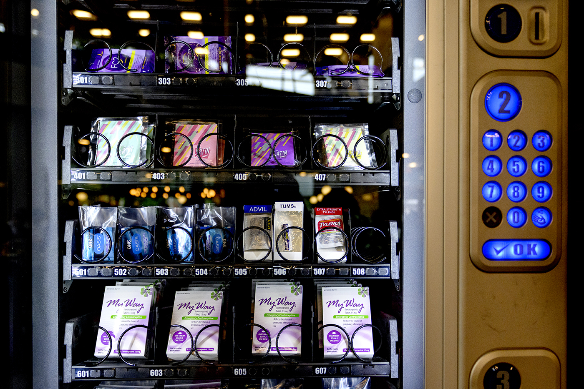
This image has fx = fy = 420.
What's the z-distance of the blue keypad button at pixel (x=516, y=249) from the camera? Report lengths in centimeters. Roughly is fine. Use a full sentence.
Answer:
From the viewpoint of this photo, the blue keypad button at pixel (x=516, y=249) is 55 cm away.
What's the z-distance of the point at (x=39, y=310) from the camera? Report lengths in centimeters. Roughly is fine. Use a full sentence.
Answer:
From the viewpoint of this photo, the point at (x=39, y=310) is 70 cm away.
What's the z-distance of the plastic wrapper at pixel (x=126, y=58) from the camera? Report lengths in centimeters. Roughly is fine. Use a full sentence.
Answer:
From the viewpoint of this photo, the plastic wrapper at pixel (x=126, y=58) is 84 cm away.
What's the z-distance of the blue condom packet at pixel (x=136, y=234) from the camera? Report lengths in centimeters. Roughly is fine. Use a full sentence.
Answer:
From the viewpoint of this photo, the blue condom packet at pixel (x=136, y=234) is 83 cm away.
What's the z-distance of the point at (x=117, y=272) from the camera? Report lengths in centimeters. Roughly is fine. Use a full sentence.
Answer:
From the viewpoint of this photo, the point at (x=117, y=272) is 74 cm away.
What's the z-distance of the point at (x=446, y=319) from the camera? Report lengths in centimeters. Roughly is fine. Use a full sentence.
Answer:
From the viewpoint of this photo, the point at (x=446, y=319) is 56 cm away.
